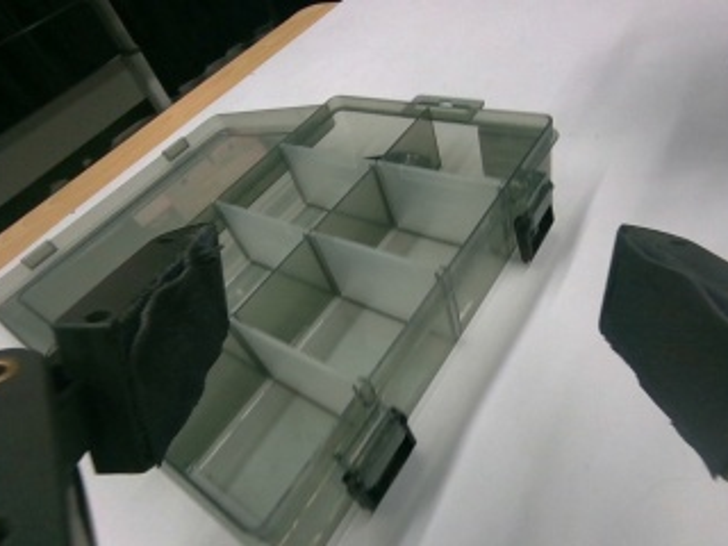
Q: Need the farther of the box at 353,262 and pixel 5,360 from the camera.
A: Probably the box at 353,262.
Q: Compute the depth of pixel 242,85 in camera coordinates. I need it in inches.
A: It's roughly 17.4 inches from the lens.
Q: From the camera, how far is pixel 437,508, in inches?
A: That's 6.1 inches.
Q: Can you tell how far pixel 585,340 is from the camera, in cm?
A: That's 18.1 centimetres.
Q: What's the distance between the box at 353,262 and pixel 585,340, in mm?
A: About 93 millimetres apart.
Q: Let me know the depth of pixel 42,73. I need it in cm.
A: Depth: 162.8 centimetres.
